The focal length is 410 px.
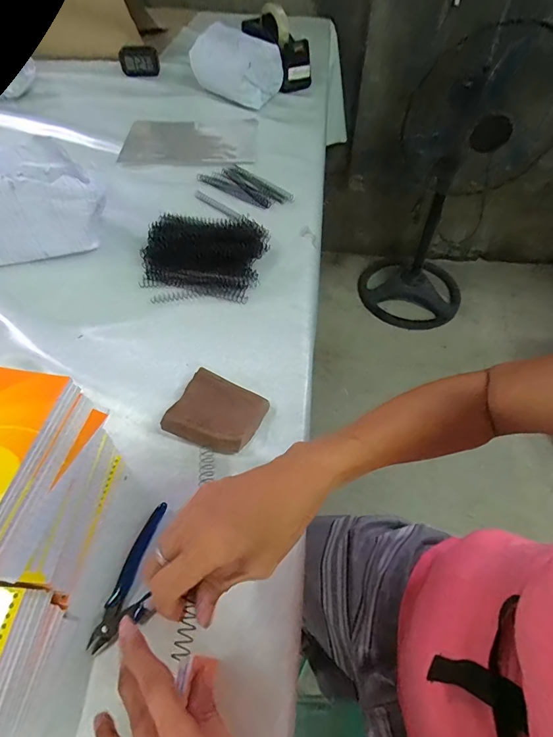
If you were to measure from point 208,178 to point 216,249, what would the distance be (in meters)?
0.23

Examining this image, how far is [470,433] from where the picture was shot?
0.37 meters

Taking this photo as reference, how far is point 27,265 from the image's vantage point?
598mm

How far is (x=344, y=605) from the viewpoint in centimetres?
49.9

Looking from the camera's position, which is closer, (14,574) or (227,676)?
(14,574)

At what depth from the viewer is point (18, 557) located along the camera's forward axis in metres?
0.27

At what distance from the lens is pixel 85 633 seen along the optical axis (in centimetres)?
32.9

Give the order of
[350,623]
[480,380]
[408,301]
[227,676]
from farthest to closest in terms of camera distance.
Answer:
[408,301]
[350,623]
[480,380]
[227,676]

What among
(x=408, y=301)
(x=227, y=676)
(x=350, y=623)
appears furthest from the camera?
(x=408, y=301)

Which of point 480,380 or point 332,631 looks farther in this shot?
point 332,631

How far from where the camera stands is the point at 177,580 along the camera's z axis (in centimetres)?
24.6

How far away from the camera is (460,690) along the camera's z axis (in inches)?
12.69

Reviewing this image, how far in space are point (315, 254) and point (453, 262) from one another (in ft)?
5.04

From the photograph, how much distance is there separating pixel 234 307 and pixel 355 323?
1.17m

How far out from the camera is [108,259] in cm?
59.9

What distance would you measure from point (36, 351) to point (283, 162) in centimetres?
57.2

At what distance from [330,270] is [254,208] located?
113.9cm

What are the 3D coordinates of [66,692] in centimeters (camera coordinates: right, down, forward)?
(-15.8, 24.4, 30.5)

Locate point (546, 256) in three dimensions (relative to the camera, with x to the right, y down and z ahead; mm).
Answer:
(1342, -559, 2021)

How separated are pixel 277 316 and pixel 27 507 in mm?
353

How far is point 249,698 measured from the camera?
11.95 inches

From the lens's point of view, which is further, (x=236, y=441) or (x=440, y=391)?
(x=236, y=441)

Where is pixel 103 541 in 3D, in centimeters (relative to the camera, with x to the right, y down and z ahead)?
(-15.9, 15.8, 37.2)
